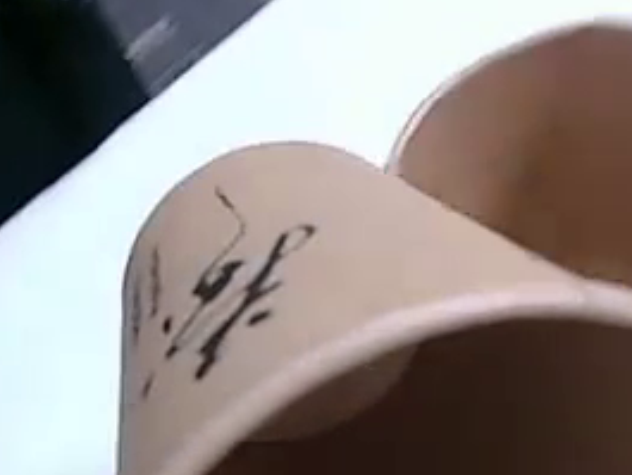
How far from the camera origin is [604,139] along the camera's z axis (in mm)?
268

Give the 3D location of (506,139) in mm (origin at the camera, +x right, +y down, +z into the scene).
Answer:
(46, -23, 274)

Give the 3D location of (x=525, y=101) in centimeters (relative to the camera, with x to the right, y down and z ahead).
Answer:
(4.8, -3.1, 26.5)

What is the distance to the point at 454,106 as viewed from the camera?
0.26m

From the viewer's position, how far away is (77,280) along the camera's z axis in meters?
0.49

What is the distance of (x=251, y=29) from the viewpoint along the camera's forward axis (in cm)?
54.8

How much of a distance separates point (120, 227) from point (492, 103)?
27.3cm

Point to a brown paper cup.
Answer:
(461,473)

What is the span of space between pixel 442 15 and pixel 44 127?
0.41 m

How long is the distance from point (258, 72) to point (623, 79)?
297 mm

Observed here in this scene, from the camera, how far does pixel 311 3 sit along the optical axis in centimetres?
54.8

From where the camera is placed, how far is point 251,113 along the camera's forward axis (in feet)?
1.70

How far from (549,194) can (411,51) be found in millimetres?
240

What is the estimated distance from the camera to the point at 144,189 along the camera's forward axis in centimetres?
51.1

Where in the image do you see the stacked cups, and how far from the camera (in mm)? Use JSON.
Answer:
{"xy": [616, 161], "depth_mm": 270}

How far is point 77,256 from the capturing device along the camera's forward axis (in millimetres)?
500
